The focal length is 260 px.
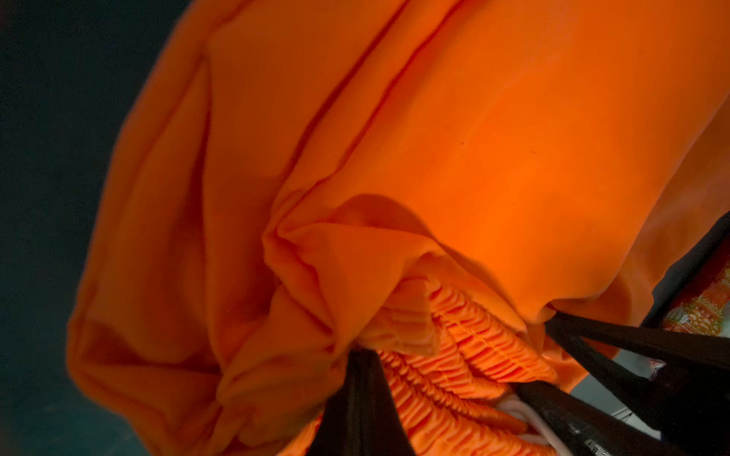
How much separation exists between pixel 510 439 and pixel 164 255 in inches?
6.45

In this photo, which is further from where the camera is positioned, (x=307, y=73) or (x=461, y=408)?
(x=461, y=408)

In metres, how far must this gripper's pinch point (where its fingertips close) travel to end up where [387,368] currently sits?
0.01

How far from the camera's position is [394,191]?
80mm

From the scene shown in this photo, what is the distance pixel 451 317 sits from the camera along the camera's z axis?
102mm

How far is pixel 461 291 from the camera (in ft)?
0.33

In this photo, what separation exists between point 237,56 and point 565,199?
0.13 meters

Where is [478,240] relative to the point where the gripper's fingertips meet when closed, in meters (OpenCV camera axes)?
(0.045, -0.044, 0.004)

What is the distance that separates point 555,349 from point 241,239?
0.17 meters

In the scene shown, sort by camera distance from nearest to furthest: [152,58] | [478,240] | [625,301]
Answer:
[152,58]
[478,240]
[625,301]

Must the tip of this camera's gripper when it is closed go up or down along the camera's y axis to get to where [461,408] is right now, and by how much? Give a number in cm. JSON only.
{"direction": "down", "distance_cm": 2.7}

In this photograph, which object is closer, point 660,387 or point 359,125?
point 359,125

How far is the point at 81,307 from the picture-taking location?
0.208ft

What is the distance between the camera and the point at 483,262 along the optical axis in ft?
0.34

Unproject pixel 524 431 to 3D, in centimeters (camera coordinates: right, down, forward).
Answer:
(8.4, 10.1, 13.1)

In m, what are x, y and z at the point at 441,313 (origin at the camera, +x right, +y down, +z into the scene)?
(0.031, 0.033, 0.100)

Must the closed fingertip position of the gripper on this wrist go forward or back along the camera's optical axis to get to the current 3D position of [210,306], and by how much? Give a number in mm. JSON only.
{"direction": "back", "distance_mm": 23}

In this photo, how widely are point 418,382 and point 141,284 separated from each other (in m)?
0.10

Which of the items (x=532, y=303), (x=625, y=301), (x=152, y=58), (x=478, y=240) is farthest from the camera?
(x=625, y=301)

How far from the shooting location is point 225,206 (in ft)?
0.22

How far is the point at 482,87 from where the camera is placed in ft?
0.24

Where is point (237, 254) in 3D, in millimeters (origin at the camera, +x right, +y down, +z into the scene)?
(-35, 8, 72)

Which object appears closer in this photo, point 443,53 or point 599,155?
point 443,53

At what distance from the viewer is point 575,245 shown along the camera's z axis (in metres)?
0.12

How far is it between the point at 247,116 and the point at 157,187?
0.03 metres

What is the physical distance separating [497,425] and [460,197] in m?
0.11

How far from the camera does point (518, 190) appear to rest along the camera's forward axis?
0.315ft
